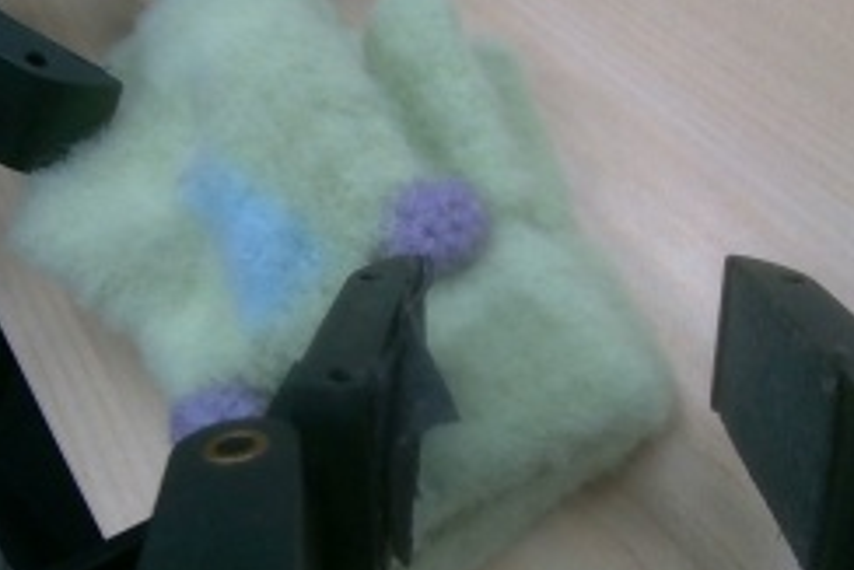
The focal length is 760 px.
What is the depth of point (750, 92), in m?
0.156
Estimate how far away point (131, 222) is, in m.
0.115
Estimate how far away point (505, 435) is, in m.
0.099
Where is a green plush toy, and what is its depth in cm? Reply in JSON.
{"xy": [306, 152], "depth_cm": 10.8}
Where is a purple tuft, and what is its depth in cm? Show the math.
Pixel: (439, 218)
Edges: (394, 206), (483, 236)
Apparent size = sqrt((483 - 394)^2 + (236 - 206)^2) = 94 px
Physical size: about 1.3 cm
Depth = focal length * physical size / apparent size = 760 * 1.3 / 94 = 10.5 cm
